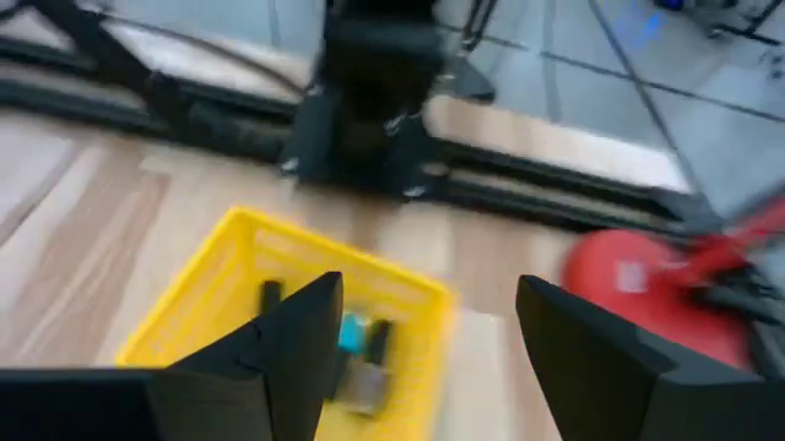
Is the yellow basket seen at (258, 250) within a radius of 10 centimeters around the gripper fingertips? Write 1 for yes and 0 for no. 0
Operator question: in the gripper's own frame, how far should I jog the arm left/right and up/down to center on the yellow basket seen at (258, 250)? left 10.0 centimeters and down 5.4 centimeters
